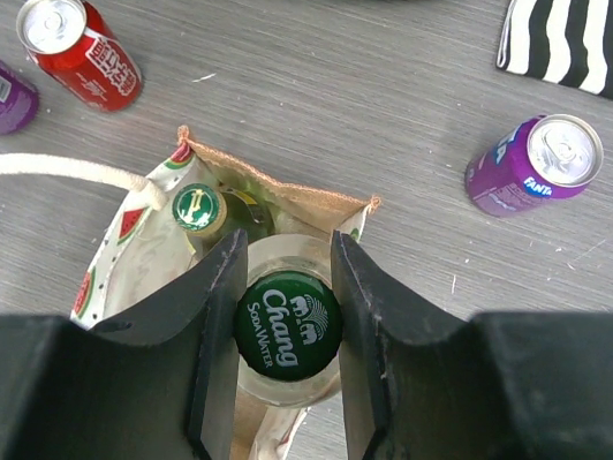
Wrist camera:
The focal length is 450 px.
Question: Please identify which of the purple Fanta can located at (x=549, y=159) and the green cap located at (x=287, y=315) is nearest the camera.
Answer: The green cap

